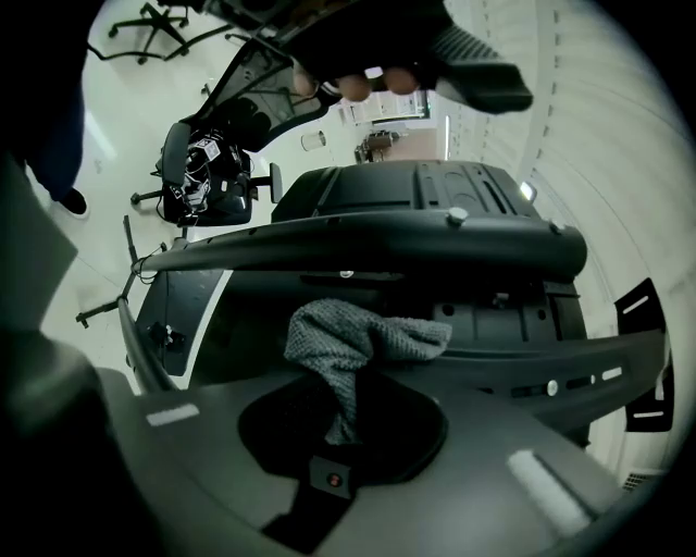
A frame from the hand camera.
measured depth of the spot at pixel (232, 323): 22.9 centimeters
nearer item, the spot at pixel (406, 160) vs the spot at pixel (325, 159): the spot at pixel (406, 160)
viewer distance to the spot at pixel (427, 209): 18.1 centimeters
